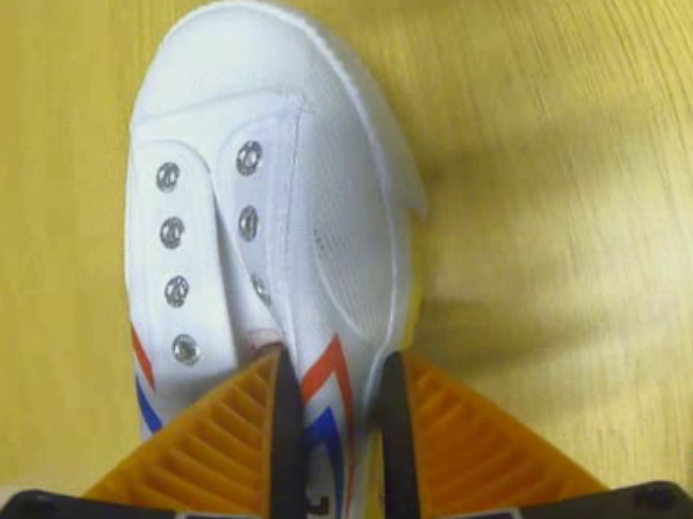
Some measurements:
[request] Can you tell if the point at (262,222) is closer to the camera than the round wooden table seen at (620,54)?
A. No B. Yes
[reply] B
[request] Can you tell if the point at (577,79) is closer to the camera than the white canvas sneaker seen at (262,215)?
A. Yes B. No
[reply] B
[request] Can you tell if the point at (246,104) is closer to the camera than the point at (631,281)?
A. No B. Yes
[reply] B
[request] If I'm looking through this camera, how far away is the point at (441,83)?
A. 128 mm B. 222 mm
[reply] B
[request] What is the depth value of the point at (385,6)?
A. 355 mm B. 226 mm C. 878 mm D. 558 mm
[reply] B
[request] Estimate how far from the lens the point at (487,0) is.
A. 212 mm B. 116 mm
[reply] A
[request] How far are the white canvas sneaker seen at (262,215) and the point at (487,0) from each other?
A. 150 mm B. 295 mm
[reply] A
